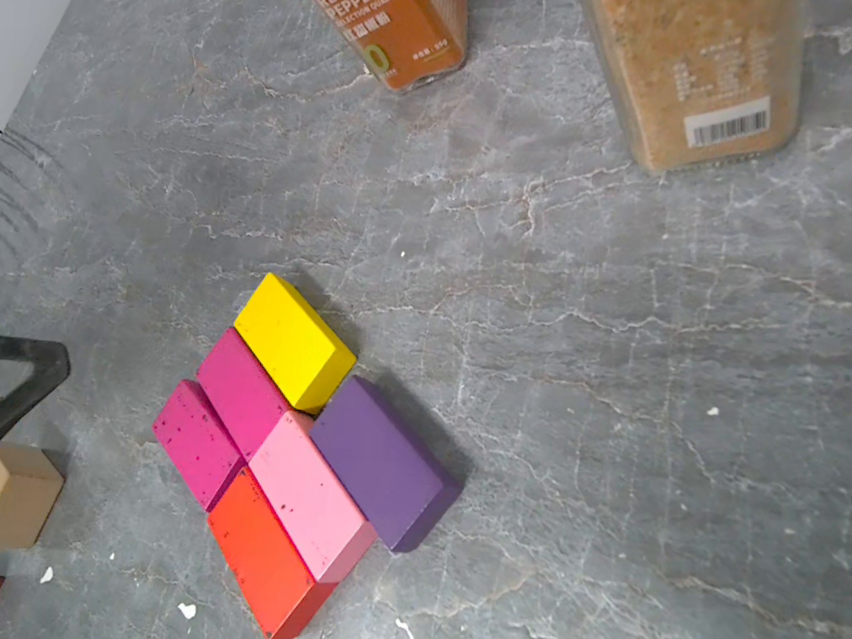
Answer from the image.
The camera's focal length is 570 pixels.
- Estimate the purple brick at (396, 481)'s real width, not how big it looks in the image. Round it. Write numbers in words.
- three centimetres
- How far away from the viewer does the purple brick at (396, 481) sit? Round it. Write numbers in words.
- twenty centimetres
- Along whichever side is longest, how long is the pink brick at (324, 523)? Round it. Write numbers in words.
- six centimetres
